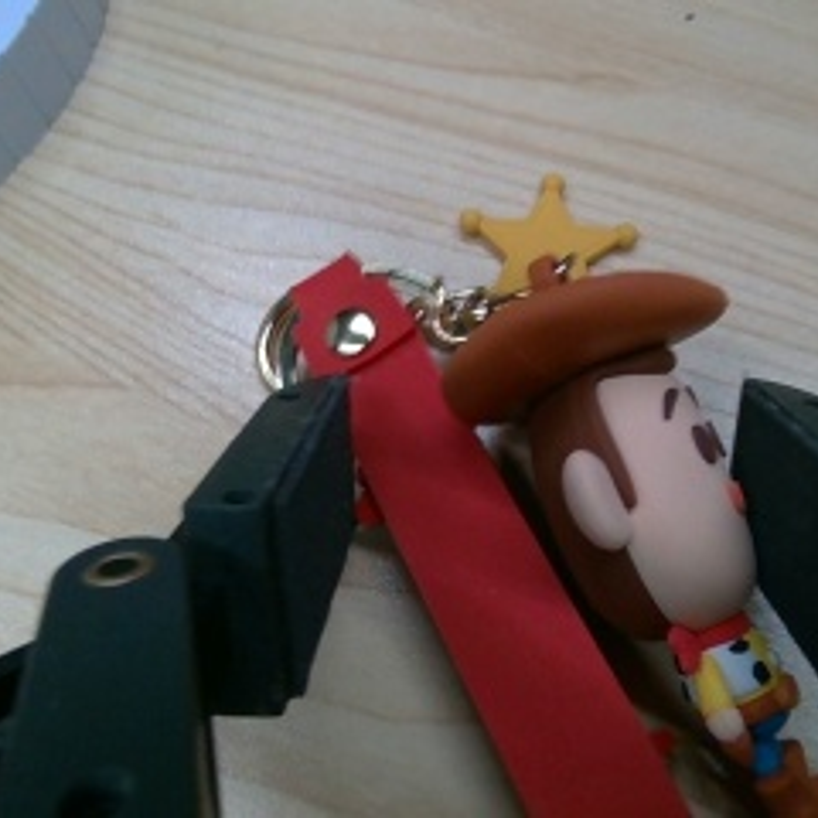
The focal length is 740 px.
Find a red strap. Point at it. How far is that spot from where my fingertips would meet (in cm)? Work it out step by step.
Where the fingertips would meet: at (541, 451), depth ~ 11.2 cm
Red strap: at (560, 724), depth ~ 8.5 cm
Ahead = object depth - fingertip depth = 8.5 - 11.2 = -2.7 cm
Right of the fingertips ~ 0.0 cm
Down from the fingertips ~ 3.0 cm
Total distance = sqrt(ahead**2 + right**2 + down**2) = sqrt((-2.7)**2 + 0.0**2 + 3.0**2) = 4.0 cm
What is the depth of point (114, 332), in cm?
12.1
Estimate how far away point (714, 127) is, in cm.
14.0
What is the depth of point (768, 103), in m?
0.143
